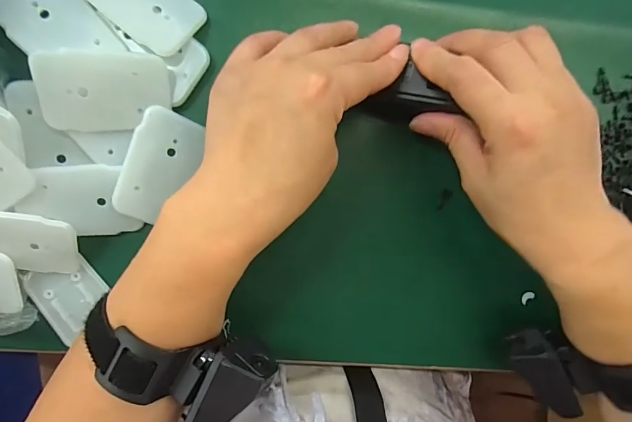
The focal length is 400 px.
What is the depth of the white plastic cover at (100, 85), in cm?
23.0
